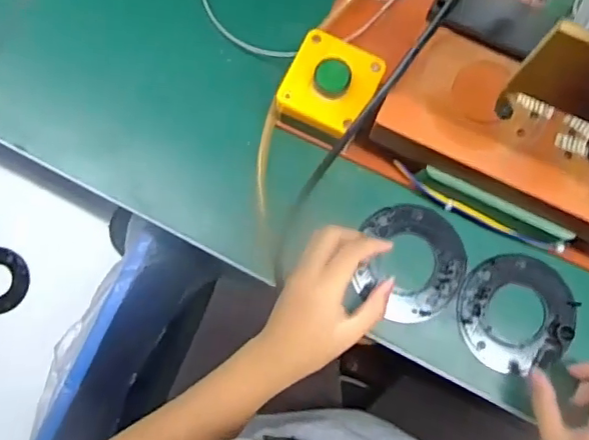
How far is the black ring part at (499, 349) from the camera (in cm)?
46.8
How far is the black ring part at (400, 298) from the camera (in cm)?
47.3
